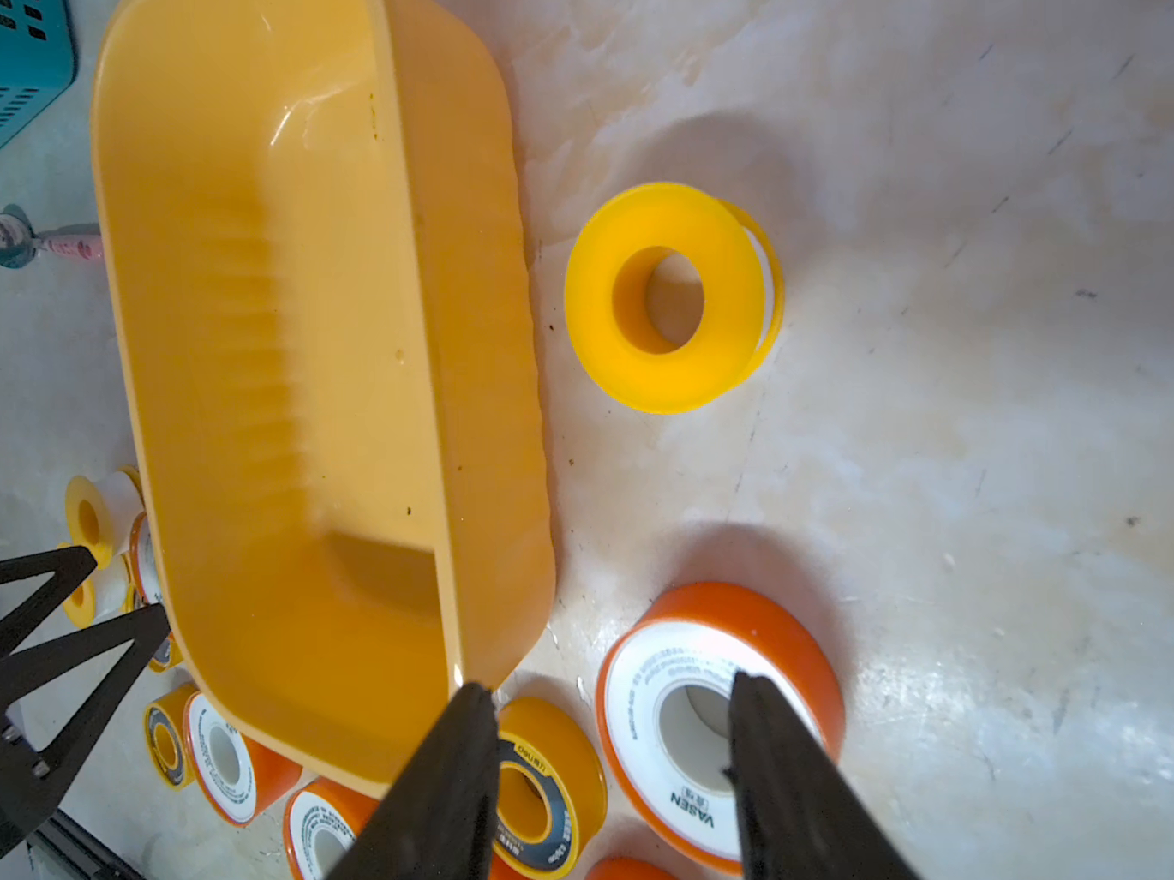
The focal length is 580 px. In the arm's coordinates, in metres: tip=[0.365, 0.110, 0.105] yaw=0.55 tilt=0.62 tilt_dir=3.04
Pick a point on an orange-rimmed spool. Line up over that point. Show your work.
Orange-rimmed spool: at (709, 632)
Going straight down, the gripper lands at: (771, 537)
Error right in the picture ~ -0.011 m
Error up in the picture ~ -0.022 m
Picture right, in the arm's axes = (cos(yaw), sin(yaw)) = (cos(0.55), sin(0.55)) = (0.853, 0.523)
Picture up, in the arm's axes = (-sin(yaw), cos(yaw)) = (-0.523, 0.853)
Move = error right * picture right + error up * picture up = -0.011 * (0.853, 0.523) + (-0.022) * (-0.523, 0.853) = (0.002, -0.025) m
New position = tip + move = (0.365, 0.110) + (0.002, -0.025) = (0.367, 0.085) m
Distance to move = sqrt(0.002**2 + (-0.025)**2) = 0.025 m
Lined up already (within 0.02 m)? 0.025 >= 0.02, so no
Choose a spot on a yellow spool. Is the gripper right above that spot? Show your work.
Yellow spool: at (658, 222)
Going straight down, the gripper lands at: (771, 537)
Error right in the picture ~ -0.025 m
Error up in the picture ~ 0.086 m
Picture right, in the arm's axes = (cos(yaw), sin(yaw)) = (cos(0.55), sin(0.55)) = (0.853, 0.523)
Picture up, in the arm's axes = (-sin(yaw), cos(yaw)) = (-0.523, 0.853)
Move = error right * picture right + error up * picture up = -0.025 * (0.853, 0.523) + 0.086 * (-0.523, 0.853) = (-0.066, 0.060) m
New position = tip + move = (0.365, 0.110) + (-0.066, 0.060) = (0.299, 0.170) m
Distance to move = sqrt((-0.066)**2 + 0.060**2) = 0.089 m
Lined up (within 0.02 m)? 0.089 >= 0.02, so no
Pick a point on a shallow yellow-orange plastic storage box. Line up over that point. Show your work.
Shallow yellow-orange plastic storage box: at (303, 122)
Going straight down, the gripper lands at: (771, 537)
Error right in the picture ~ -0.205 m
Error up in the picture ~ 0.141 m
Picture right, in the arm's axes = (cos(yaw), sin(yaw)) = (cos(0.55), sin(0.55)) = (0.853, 0.523)
Picture up, in the arm's axes = (-sin(yaw), cos(yaw)) = (-0.523, 0.853)
Move = error right * picture right + error up * picture up = -0.205 * (0.853, 0.523) + 0.141 * (-0.523, 0.853) = (-0.249, 0.013) m
New position = tip + move = (0.365, 0.110) + (-0.249, 0.013) = (0.116, 0.123) m
Distance to move = sqrt((-0.249)**2 + 0.013**2) = 0.249 m
Lined up already (within 0.02 m)? 0.249 >= 0.02, so no
